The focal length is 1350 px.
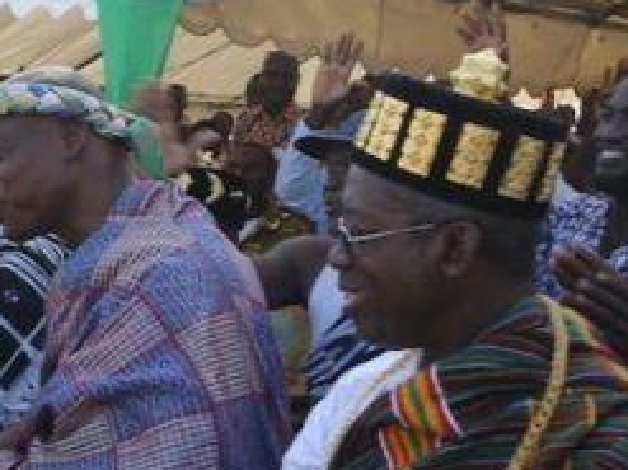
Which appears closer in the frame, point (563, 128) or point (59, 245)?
point (563, 128)

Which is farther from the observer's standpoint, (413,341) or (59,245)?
(59,245)

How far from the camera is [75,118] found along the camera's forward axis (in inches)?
104

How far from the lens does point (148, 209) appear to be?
2604 millimetres

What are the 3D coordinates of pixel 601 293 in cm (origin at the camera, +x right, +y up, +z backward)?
(42, -9, -208)

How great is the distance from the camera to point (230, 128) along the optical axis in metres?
9.86

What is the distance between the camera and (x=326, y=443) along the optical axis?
81.4 inches

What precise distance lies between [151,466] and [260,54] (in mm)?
9253

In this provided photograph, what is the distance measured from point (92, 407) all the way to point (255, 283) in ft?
1.39

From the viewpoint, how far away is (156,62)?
16.7 feet

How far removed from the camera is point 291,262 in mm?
3604

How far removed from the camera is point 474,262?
1.90m

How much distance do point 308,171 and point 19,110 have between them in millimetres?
2525

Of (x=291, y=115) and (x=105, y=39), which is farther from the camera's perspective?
(x=291, y=115)

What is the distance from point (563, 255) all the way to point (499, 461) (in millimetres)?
466

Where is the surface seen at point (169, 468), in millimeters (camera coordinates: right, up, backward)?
(-246, -399, -2279)

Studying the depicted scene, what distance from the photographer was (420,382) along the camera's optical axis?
5.98ft

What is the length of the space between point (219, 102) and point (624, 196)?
9.55 meters

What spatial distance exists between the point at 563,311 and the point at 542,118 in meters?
0.27

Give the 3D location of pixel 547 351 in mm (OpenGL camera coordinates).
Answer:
(301, -153, -1793)

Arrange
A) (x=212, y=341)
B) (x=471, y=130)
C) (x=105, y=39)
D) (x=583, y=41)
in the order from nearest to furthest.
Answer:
(x=471, y=130)
(x=212, y=341)
(x=105, y=39)
(x=583, y=41)

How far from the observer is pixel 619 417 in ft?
5.63

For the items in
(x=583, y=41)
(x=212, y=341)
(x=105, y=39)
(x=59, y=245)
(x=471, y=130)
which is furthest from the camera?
(x=583, y=41)
